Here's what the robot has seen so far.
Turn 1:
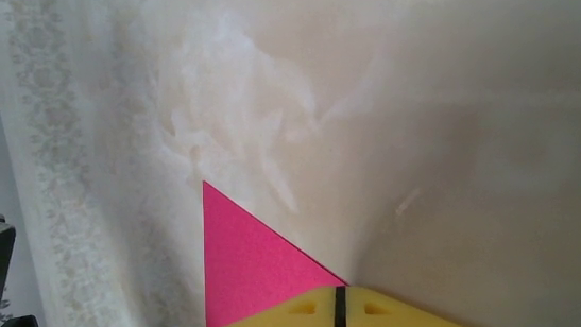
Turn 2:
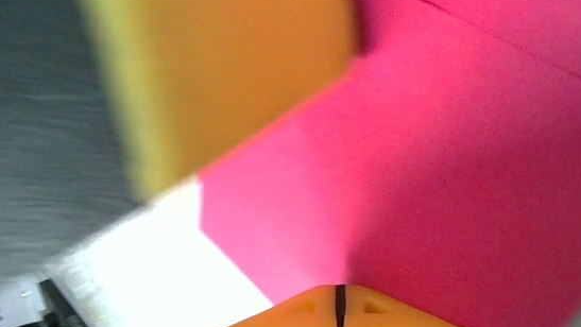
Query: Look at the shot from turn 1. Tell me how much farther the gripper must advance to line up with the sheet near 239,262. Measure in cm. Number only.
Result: 3.5
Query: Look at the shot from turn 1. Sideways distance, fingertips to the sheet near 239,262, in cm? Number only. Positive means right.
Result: -3.2
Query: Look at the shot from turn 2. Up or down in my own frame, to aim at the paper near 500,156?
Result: up
